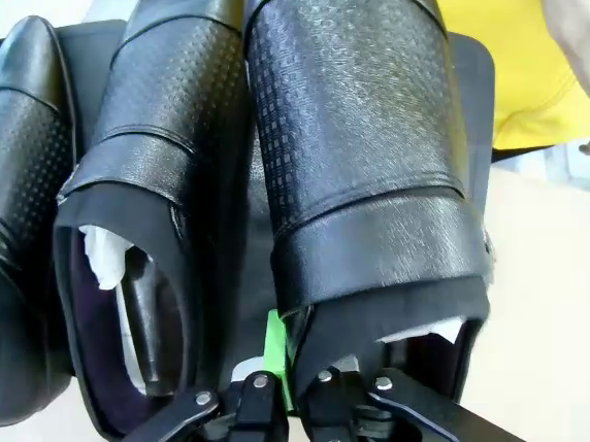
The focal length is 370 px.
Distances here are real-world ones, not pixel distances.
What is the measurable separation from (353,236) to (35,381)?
0.695ft

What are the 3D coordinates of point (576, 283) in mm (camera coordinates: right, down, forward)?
(274, 60, 289)

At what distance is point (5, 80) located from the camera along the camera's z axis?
176 mm

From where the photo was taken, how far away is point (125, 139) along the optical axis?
13.7 cm

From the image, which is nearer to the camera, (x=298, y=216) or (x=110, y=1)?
(x=298, y=216)

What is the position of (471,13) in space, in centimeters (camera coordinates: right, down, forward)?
(16.0, -18.8, 27.7)

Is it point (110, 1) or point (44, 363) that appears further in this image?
point (110, 1)

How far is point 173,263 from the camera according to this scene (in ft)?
0.43

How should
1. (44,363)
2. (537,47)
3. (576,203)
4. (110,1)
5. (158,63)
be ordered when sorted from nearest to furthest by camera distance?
(158,63) < (44,363) < (537,47) < (576,203) < (110,1)

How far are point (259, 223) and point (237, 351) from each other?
83 mm

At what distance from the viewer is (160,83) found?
153mm

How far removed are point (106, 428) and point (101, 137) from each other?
13.8 cm

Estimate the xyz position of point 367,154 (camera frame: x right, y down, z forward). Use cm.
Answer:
(1.9, -1.8, 9.8)

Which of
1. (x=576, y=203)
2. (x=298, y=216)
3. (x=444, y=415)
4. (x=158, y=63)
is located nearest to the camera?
(x=444, y=415)

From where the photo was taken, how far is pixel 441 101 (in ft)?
0.35

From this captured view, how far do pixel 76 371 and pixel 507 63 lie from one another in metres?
0.42

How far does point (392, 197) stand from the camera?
9.4 cm

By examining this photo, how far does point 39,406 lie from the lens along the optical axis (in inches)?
7.13

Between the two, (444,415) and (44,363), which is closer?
(444,415)

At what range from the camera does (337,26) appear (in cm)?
10.3

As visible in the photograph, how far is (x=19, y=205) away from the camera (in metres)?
0.17

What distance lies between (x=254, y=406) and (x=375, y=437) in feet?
0.12

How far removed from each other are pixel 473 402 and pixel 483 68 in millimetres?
268
